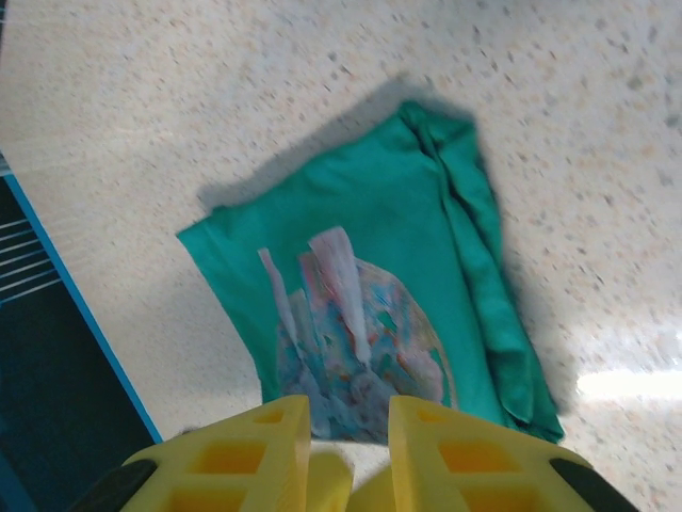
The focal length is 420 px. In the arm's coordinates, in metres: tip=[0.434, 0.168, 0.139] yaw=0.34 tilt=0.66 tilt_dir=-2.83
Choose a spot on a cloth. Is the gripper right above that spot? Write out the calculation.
Cloth: pixel (399, 202)
Spot straight below the gripper: (523, 240)
Gap right in the picture ~ -0.055 m
Gap up in the picture ~ 0.011 m
Picture right, in the arm's axes = (cos(yaw), sin(yaw)) = (cos(0.34), sin(0.34)) = (0.943, 0.333)
Picture up, in the arm's axes = (-sin(yaw), cos(yaw)) = (-0.333, 0.943)
Move = gap right * picture right + gap up * picture up = -0.055 * (0.943, 0.333) + 0.011 * (-0.333, 0.943) = (-0.056, -0.008) m
Goal = tip + move = (0.434, 0.168) + (-0.056, -0.008) = (0.378, 0.160) m
Distance to move = sqrt((-0.056)**2 + (-0.008)**2) = 0.057 m
Lined up (within 0.02 m)? 0.057 >= 0.02, so no
